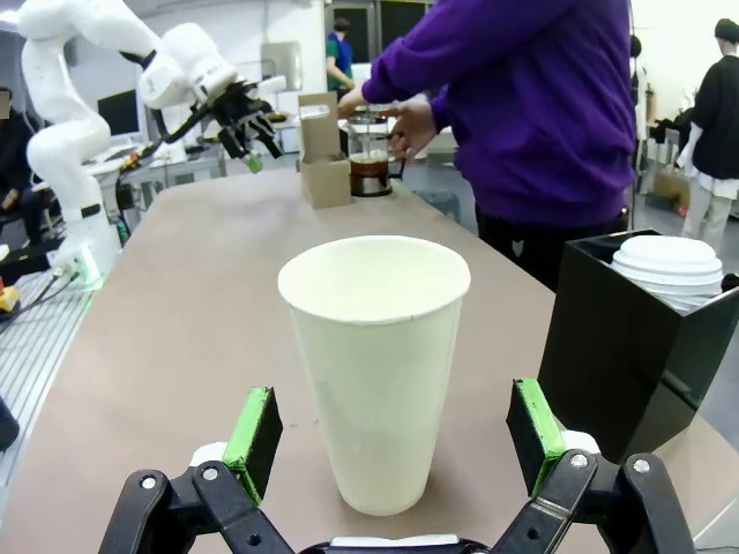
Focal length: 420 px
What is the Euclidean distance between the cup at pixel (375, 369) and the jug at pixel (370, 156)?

74.2 cm

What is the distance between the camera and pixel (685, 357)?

20.9 cm

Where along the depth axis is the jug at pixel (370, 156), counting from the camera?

85.1 cm

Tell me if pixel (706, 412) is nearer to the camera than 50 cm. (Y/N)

N

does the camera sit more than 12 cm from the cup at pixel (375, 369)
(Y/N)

Y

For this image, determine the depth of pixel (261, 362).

40.0 cm

